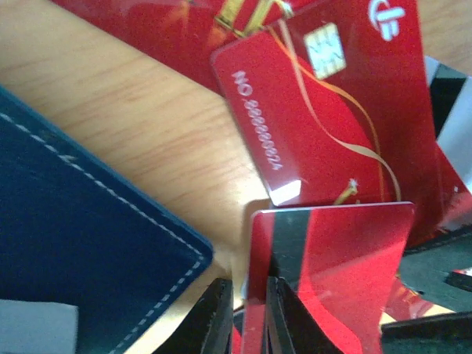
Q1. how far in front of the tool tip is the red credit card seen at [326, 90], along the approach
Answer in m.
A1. 0.011 metres from the fingertips.

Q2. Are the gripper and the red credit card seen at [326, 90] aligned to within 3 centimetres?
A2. No

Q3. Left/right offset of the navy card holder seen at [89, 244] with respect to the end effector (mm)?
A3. 38 millimetres left, roughly.

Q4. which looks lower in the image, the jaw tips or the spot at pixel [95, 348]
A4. The spot at pixel [95, 348] is lower in the image.

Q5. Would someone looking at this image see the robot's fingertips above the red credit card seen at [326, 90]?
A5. No.

